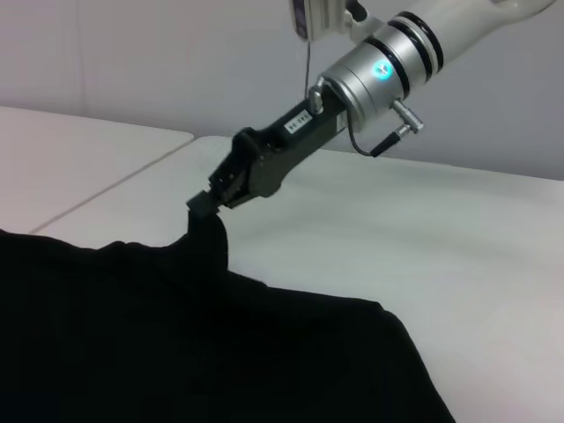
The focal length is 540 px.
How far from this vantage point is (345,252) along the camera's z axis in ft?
1.65

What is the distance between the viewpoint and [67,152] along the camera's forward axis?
72.2 cm

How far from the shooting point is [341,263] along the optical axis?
48.1cm

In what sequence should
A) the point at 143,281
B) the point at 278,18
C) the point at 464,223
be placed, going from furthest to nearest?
the point at 278,18 → the point at 464,223 → the point at 143,281

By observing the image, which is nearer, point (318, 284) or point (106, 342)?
point (106, 342)

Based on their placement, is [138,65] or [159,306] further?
[138,65]

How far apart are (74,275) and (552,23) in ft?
2.07

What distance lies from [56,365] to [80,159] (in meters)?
0.41

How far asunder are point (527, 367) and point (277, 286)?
18.8 centimetres

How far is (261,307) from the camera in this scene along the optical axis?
388mm

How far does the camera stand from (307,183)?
66.7 cm

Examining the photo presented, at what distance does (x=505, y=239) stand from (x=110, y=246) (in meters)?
0.38

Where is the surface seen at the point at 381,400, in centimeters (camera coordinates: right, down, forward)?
(6.1, 10.8, 31.2)

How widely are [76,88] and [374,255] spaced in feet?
2.03

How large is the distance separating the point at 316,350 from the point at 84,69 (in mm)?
696

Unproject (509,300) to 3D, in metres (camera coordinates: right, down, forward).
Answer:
(0.189, 0.069, 0.438)

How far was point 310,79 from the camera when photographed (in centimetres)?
78.4

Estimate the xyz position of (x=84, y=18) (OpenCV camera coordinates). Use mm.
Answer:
(-296, -302, 838)

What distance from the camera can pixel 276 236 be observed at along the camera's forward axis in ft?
1.72

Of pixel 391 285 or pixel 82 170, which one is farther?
pixel 82 170

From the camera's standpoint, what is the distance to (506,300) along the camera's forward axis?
0.44 m

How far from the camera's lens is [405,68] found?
41.6cm

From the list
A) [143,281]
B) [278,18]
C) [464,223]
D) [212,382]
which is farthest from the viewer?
[278,18]
